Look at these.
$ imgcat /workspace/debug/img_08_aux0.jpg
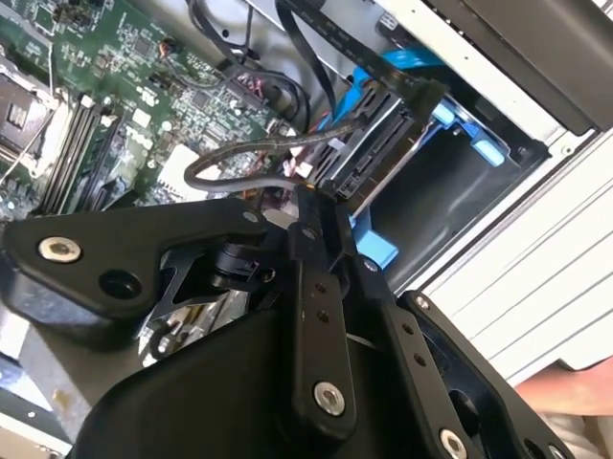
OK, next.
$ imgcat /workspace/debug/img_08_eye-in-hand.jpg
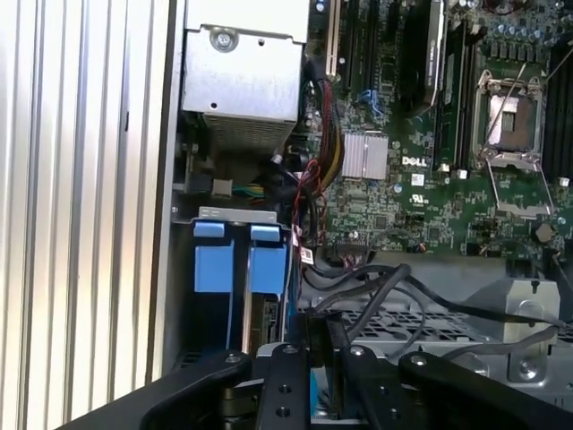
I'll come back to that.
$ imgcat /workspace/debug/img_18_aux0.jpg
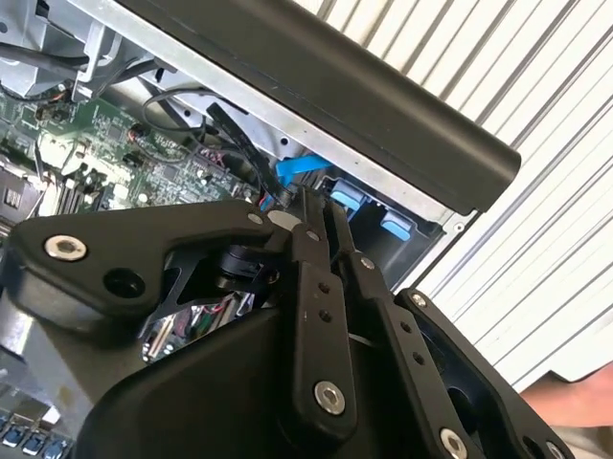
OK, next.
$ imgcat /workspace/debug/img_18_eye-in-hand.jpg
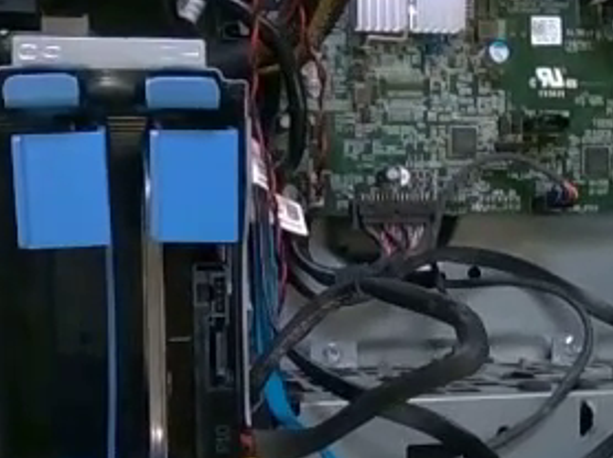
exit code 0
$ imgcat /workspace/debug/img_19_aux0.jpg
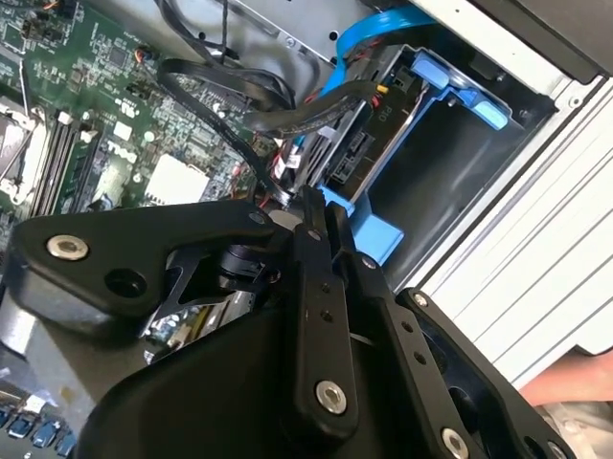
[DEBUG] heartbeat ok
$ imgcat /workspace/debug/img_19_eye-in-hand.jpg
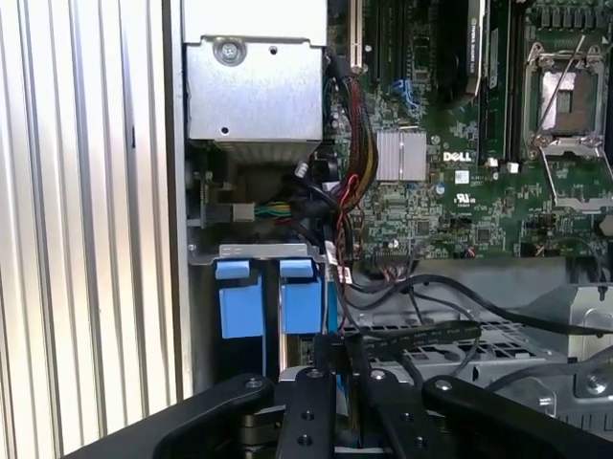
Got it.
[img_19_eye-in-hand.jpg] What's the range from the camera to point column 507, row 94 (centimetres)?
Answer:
31.5 cm
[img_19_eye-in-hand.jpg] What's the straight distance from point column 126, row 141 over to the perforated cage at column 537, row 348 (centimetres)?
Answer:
37.6 cm
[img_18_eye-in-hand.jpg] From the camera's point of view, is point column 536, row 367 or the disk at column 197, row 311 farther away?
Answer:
Point column 536, row 367
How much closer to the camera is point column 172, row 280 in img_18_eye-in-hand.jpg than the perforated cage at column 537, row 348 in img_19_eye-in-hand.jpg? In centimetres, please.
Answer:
8.7 cm
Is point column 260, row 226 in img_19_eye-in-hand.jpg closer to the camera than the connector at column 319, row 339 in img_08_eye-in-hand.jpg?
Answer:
No
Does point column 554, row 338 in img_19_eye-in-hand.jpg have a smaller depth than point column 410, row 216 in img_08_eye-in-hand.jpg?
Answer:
Yes
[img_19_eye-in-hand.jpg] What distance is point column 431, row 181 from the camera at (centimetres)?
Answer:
33.5 cm
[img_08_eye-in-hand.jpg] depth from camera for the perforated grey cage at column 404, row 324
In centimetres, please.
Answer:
32.1 cm
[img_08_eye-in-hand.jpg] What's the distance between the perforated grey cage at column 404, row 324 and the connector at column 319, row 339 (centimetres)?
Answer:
21.3 cm
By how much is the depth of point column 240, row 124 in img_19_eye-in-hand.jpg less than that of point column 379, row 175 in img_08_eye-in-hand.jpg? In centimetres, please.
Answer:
17.1 cm
